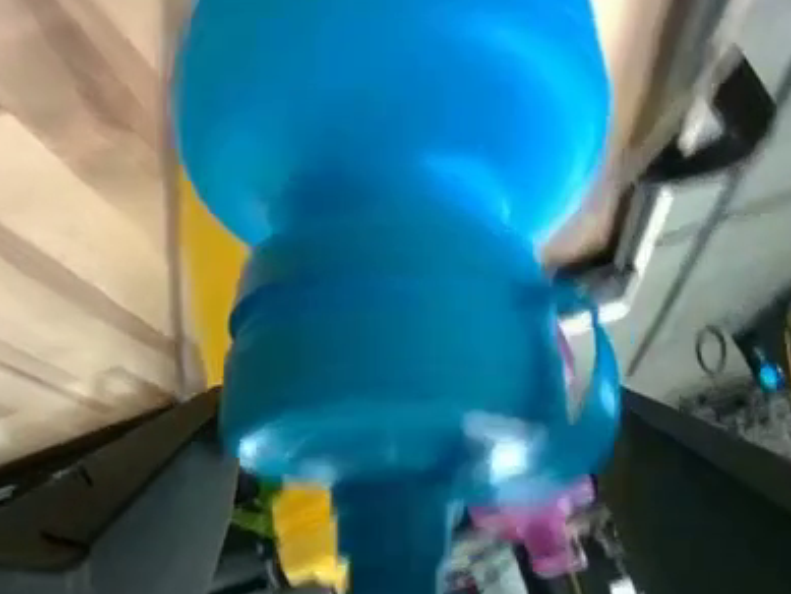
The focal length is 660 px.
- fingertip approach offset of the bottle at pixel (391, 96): 0.4 inches
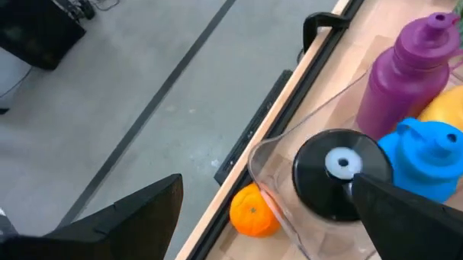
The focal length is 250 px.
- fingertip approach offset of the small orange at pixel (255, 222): 6.7 inches
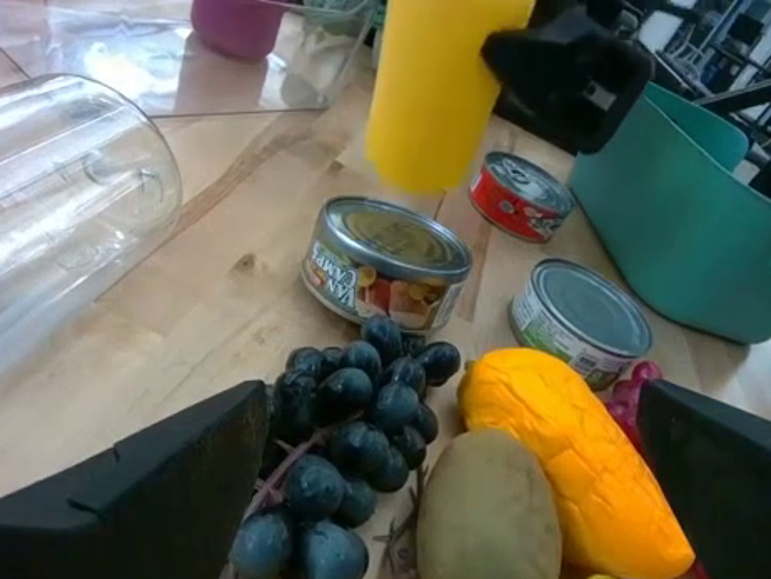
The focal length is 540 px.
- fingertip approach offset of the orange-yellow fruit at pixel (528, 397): 4.0 inches
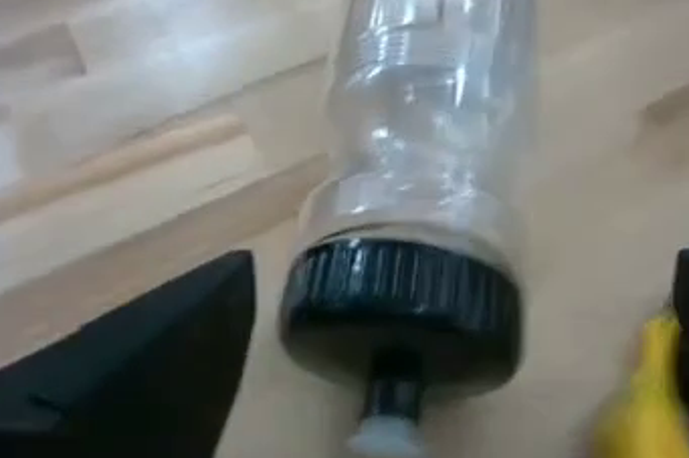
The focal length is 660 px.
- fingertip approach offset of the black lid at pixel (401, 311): 0.9 inches
